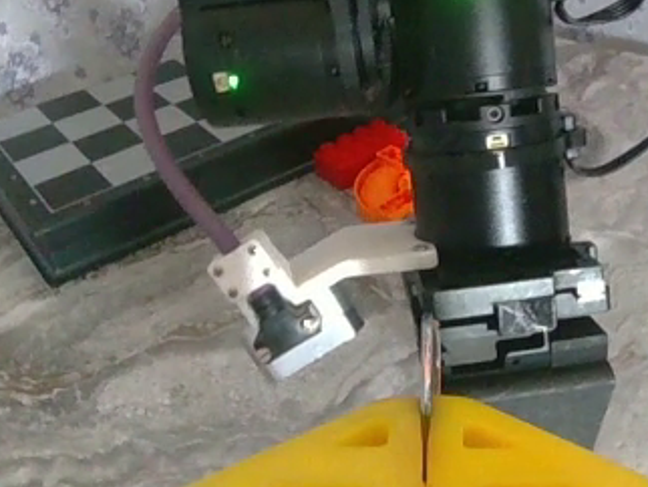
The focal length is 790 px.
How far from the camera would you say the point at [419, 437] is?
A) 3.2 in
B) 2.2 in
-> A
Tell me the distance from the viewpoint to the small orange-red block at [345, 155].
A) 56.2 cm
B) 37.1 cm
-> A
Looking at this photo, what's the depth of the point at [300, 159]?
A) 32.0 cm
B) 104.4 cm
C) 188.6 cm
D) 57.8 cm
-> D
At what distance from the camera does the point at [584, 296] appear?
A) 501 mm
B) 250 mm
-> B
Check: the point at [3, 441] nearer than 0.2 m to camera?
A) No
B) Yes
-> A
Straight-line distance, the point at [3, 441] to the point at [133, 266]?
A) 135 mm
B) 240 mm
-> A
